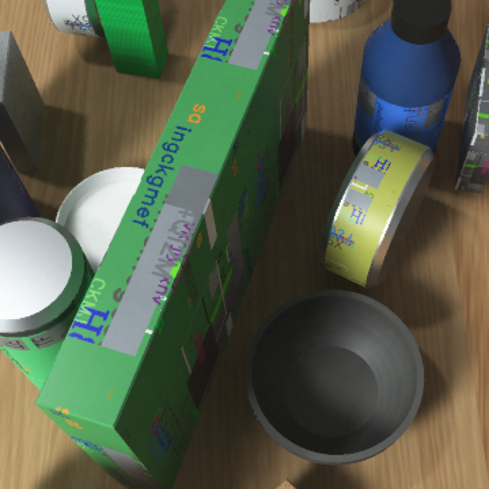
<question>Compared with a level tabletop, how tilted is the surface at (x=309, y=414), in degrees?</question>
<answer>0 degrees</answer>
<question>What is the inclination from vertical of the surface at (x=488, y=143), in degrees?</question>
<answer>1 degree</answer>
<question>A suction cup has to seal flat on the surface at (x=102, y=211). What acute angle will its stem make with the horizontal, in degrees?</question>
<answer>90 degrees</answer>
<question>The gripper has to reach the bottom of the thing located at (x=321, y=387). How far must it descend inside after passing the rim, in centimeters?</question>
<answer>3.3 cm</answer>
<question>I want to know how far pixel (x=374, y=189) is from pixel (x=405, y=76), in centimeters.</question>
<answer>6.7 cm</answer>
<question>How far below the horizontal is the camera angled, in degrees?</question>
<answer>62 degrees</answer>
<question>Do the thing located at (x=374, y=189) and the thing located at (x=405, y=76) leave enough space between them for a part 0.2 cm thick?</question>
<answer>yes</answer>
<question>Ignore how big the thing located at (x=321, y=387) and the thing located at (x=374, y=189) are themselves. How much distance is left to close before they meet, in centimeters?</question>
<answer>0.6 cm</answer>
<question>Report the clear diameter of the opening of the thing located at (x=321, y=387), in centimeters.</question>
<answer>8.5 cm</answer>
